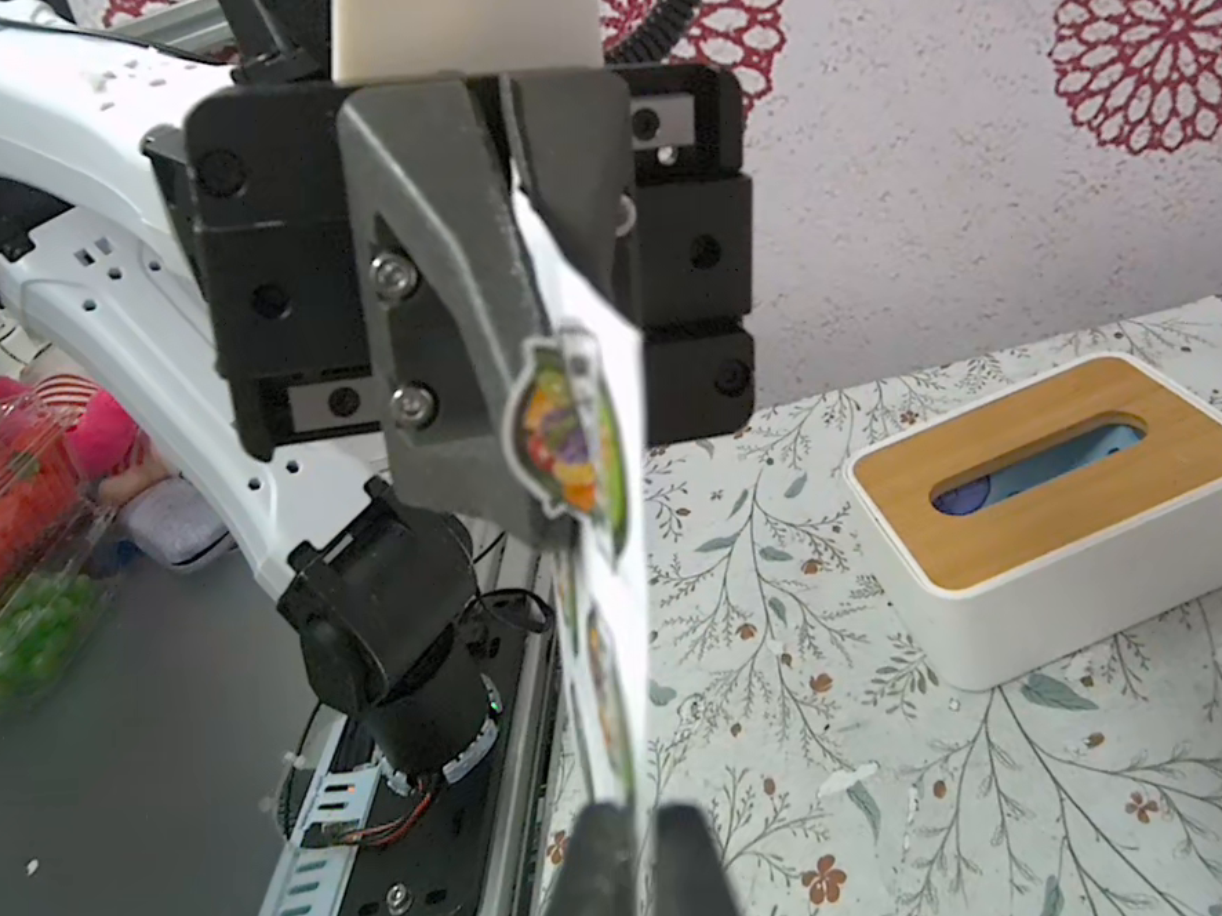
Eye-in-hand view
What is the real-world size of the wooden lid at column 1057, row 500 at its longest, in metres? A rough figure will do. ~0.17 metres
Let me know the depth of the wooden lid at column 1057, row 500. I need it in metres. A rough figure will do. ~0.46 metres
